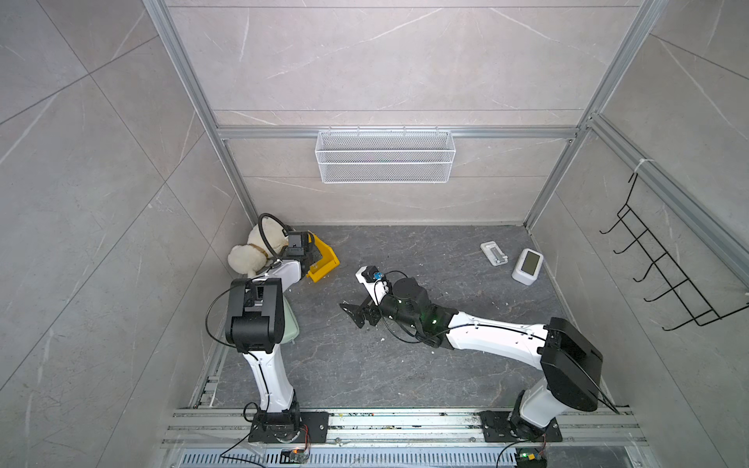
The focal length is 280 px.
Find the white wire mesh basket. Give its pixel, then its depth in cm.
(345, 160), 90.5 cm
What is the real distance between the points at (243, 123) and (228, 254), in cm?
45.5
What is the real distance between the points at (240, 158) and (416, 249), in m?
0.74
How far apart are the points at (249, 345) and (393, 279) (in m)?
0.59
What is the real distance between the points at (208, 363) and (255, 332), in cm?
54.5
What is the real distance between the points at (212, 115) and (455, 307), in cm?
100.4
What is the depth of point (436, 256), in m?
1.13
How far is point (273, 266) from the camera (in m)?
0.69
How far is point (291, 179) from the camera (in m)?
1.10
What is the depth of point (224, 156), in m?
0.98
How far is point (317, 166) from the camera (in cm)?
90.6
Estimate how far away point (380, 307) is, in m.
0.68
